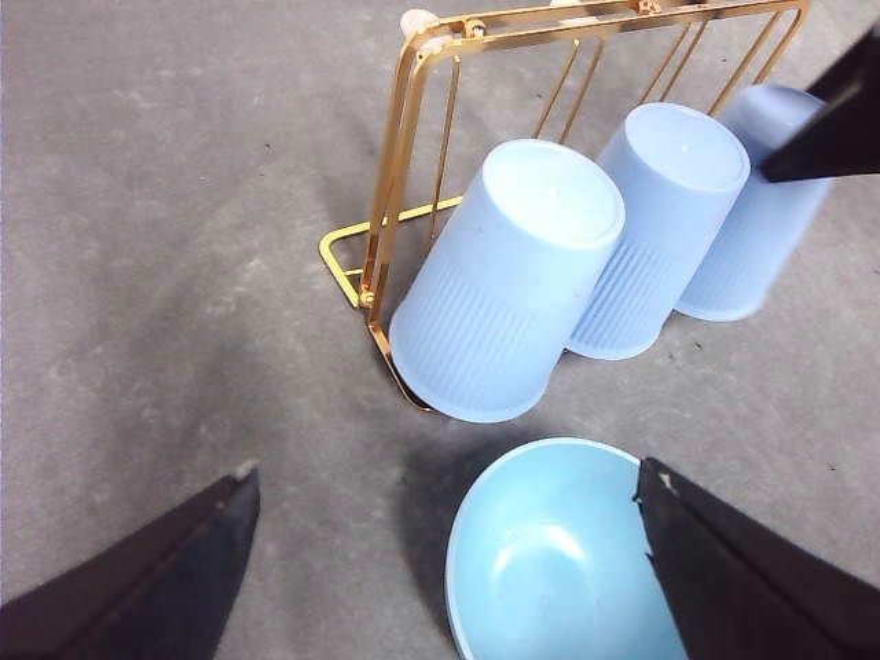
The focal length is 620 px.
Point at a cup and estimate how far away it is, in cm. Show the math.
Location: (484, 322)
Edges: (439, 410), (570, 149)
Size in the image = sqrt((570 - 439)^2 + (410 - 149)^2) = 292 px
Physical size: about 12.8 cm
Depth = focal length * physical size / size in the image = 620 * 12.8 / 292 = 27.2 cm
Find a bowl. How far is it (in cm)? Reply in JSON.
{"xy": [552, 578], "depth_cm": 29.6}
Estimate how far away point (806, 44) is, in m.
0.67
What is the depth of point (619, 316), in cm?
30.8
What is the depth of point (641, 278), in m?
0.29
